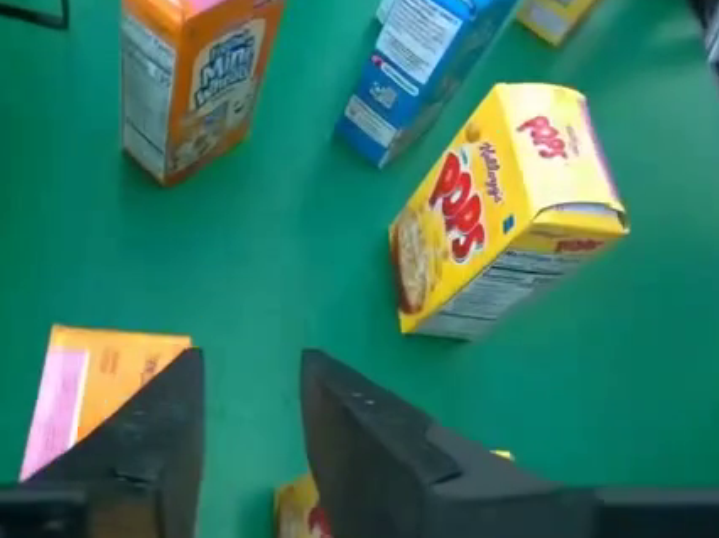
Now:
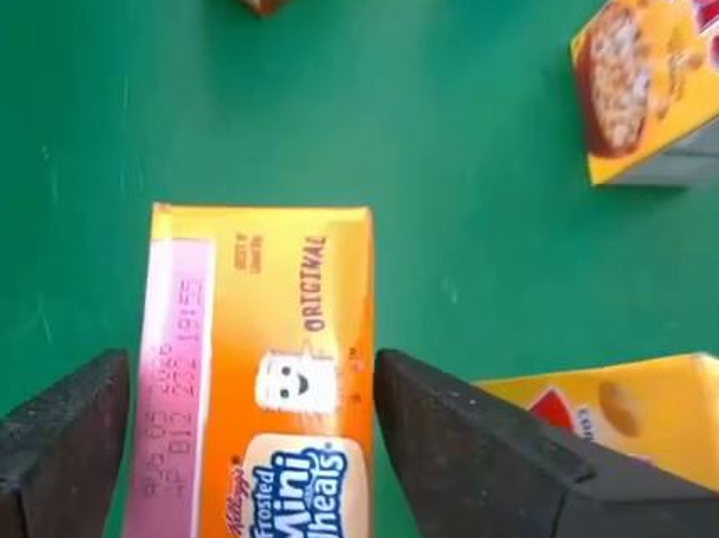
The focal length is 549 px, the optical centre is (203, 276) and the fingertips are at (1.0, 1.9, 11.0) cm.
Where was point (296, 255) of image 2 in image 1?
[140, 364]
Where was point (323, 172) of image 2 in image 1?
[204, 312]
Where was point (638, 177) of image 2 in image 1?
[430, 330]
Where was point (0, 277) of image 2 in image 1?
out of view
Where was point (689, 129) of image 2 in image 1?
[446, 298]
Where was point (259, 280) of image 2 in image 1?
[118, 383]
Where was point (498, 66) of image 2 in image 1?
[338, 241]
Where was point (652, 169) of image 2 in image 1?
[436, 324]
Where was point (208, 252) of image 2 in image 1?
[84, 360]
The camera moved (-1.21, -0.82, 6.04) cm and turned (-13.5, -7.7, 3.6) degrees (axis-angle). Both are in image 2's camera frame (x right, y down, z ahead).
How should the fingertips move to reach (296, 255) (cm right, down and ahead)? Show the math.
Same point in image 1: (140, 364)
Lens distortion: small
Corrected for the turn = (140, 364) rotated by (13.5, 7.7, -3.6) degrees = (216, 235)
Disparity in x = 216 − 296 = -80 px
Pixels from centre = 216 − 203 = 13 px
Depth = (focal length × move right − pixels from centre × move ahead) / disparity = (549 × (-1.21) − 13 × 6.04) / (-80) = (-664.29 − 78.52) / (-80) = -742.81 / (-80) = 9.3 cm
Right of the camera = (x − centre x) × depth / focal length = (296 − 203) × 9.3 / 549 = 1.6 cm
Down from the camera = (y − centre y) × depth / focal length = (255 − 276) × 9.3 / 549 = -0.4 cm
Offset = (right, down, depth) − fingertips = (1.6, -0.4, 9.3) − (1.0, 1.9, 11.0) = (0.6, -2.3, -1.7) cm
Between the fingers? no
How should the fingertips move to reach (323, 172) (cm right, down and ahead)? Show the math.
Same point in image 1: (204, 312)
Lens distortion: small
Corrected for the turn = (204, 312) rotated by (13.5, 7.7, -3.6) degrees = (277, 179)
Disparity in x = 277 − 323 = -46 px
Pixels from centre = 277 − 203 = 74 px
Depth = (focal length × move right − pixels from centre × move ahead) / disparity = (549 × (-1.21) − 74 × 6.04) / (-46) = (-664.29 − 446.96) / (-46) = -1111.25 / (-46) = 24.2 cm
Right of the camera = (x − centre x) × depth / focal length = (323 − 203) × 24.2 / 549 = 5.3 cm
Down from the camera = (y − centre y) × depth / focal length = (172 − 276) × 24.2 / 549 = -4.6 cm
Offset = (right, down, depth) − fingertips = (5.3, -4.6, 24.2) − (1.0, 1.9, 11.0) = (4.3, -6.5, 13.2) cm
Between the fingers? no
